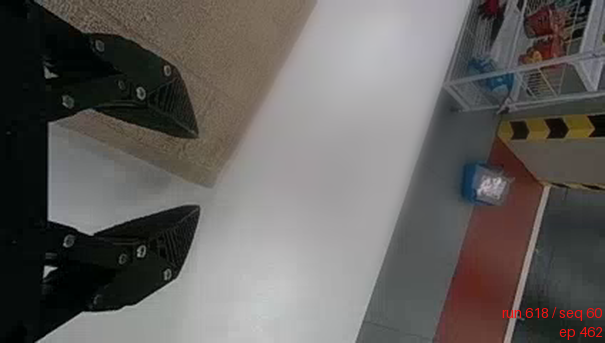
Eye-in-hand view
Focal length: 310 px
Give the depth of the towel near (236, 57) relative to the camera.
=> 9.0in.
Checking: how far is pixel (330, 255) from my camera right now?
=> Roughly 11.3in.
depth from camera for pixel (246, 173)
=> I'd estimate 9.5in.
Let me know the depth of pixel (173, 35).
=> Roughly 8.1in from the viewpoint.
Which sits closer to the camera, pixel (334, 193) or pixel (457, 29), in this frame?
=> Looks like pixel (334, 193).
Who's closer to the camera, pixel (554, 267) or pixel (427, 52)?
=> The closer one is pixel (427, 52).
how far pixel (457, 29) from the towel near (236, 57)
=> It comes to 11.6in.
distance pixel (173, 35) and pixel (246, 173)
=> Straight line: 4.2in.
